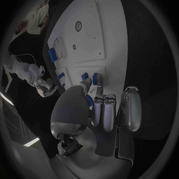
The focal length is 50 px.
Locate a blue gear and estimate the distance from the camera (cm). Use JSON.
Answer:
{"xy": [89, 100], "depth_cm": 22.0}

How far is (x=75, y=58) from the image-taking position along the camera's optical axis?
0.15 meters

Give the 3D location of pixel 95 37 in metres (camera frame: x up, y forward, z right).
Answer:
(0.091, 0.088, 0.012)

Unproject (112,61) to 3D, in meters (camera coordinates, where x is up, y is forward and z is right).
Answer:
(0.053, 0.106, 0.051)

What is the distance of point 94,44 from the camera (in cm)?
9.9

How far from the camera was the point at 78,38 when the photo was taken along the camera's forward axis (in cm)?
10.6

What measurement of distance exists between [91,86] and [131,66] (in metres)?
0.13

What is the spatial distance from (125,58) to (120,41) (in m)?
0.03

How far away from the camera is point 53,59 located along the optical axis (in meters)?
0.20

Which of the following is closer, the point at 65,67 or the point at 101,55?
the point at 101,55

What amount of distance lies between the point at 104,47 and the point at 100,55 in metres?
0.02

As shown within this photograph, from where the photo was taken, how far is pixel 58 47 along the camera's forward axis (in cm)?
14.6

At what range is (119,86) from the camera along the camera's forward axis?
4.96 inches

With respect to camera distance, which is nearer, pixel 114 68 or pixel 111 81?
pixel 114 68

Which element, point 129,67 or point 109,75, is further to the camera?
point 109,75

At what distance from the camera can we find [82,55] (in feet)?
0.43

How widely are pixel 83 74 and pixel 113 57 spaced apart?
0.306 ft

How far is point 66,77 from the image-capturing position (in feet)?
0.76
